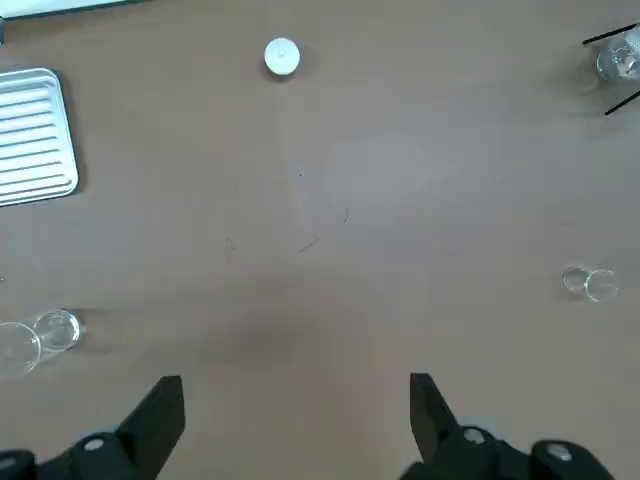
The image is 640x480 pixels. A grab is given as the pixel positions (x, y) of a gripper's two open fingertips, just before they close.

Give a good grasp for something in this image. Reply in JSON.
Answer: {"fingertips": [[261, 69], [305, 59]]}

